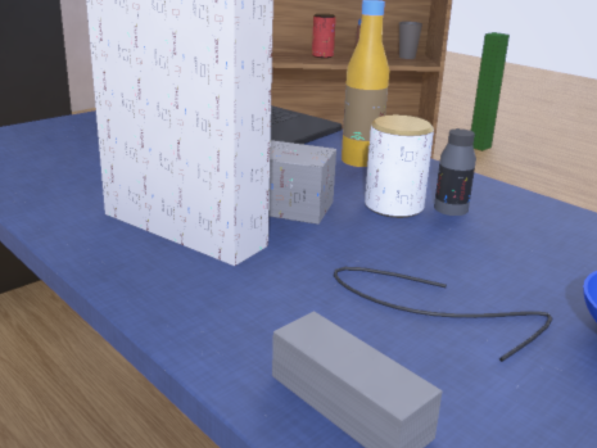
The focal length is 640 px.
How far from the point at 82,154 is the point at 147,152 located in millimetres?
306

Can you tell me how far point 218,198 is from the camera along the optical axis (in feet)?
2.09

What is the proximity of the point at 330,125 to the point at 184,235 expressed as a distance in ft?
1.52

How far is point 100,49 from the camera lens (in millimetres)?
662

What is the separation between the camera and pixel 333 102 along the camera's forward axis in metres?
2.02

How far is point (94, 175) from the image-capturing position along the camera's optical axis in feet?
2.84

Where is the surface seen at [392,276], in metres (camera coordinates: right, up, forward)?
(0.094, -0.053, 0.650)

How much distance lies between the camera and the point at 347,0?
1890mm

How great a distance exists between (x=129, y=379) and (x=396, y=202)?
3.335 ft

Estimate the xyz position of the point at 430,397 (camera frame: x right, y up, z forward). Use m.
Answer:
(0.086, -0.113, 0.425)

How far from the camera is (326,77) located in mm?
1989

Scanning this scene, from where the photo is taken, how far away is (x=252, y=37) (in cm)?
57.7

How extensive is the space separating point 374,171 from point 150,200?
264mm

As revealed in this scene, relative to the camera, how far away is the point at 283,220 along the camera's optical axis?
760mm

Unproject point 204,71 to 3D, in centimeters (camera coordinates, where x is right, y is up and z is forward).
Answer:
(-8.8, 14.3, 58.9)

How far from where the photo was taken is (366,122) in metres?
0.90
